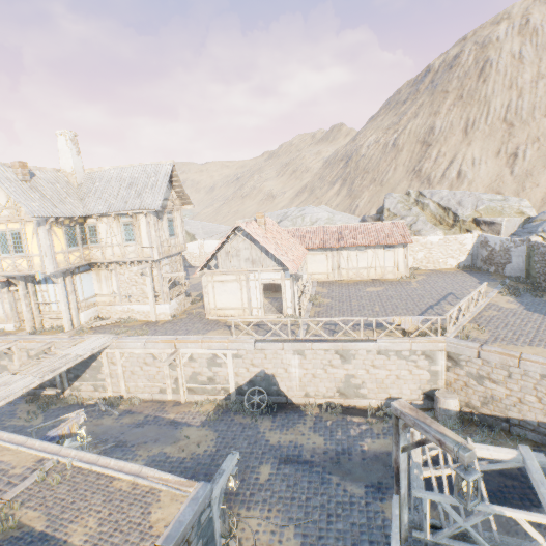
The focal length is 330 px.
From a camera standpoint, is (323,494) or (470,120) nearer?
(323,494)

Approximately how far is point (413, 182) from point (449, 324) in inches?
1803

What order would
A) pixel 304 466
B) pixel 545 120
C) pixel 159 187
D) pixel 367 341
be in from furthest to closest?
pixel 545 120 > pixel 159 187 > pixel 367 341 > pixel 304 466

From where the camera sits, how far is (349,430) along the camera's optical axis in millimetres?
14960

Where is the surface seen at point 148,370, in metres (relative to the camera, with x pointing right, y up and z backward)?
(-6.75, -5.26, -18.58)

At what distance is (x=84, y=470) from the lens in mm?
9542

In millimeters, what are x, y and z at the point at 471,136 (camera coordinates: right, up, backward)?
(34379, 23672, -55156)

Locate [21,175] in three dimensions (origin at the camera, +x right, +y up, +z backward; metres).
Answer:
(-13.64, 5.33, -18.14)

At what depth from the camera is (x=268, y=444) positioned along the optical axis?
1455cm

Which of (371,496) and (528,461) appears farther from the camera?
(371,496)

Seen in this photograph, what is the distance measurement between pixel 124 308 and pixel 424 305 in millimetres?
19131

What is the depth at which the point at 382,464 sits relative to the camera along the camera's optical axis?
12.9 meters

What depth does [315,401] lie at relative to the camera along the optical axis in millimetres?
16837

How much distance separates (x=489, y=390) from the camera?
46.8 feet

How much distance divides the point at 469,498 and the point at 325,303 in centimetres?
1730

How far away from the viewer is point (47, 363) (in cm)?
1601

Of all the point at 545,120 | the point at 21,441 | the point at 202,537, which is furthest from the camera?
the point at 545,120

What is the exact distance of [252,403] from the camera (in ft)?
57.7

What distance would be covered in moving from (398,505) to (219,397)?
13.0 m

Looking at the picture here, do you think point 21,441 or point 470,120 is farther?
point 470,120

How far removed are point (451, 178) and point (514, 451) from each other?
50.8 metres

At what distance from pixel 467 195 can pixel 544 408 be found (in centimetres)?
2519

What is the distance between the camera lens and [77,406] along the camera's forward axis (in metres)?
18.8
